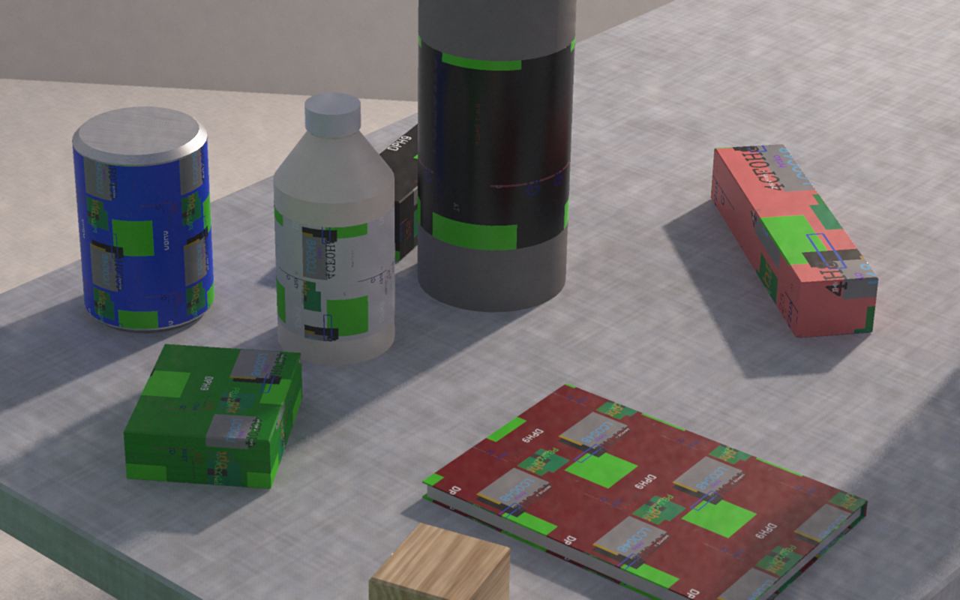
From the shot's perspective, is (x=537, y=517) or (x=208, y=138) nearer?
(x=537, y=517)

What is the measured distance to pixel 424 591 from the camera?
0.978 meters

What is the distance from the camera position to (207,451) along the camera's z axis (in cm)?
111.5

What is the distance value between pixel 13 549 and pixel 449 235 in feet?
4.301

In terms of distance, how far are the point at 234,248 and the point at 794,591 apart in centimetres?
45.6

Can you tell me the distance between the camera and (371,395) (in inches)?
47.43

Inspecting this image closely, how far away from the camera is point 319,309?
1217 millimetres

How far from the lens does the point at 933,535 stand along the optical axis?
1.095 metres

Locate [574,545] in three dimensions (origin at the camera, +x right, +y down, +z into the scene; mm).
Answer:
(45, 117, 1065)

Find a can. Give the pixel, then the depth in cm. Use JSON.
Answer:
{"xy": [144, 218], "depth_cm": 122.3}

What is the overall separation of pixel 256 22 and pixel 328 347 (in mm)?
2357

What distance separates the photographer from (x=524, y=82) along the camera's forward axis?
1225 mm

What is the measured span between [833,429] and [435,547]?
0.273m

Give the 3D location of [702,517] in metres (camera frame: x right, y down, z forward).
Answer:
(0.108, 0.106, 1.088)

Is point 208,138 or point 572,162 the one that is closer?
point 572,162

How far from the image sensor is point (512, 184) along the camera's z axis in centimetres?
125.2

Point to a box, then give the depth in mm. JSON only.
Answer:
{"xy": [214, 416], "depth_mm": 1128}

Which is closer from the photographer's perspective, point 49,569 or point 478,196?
point 478,196

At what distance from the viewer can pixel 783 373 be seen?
4.046ft
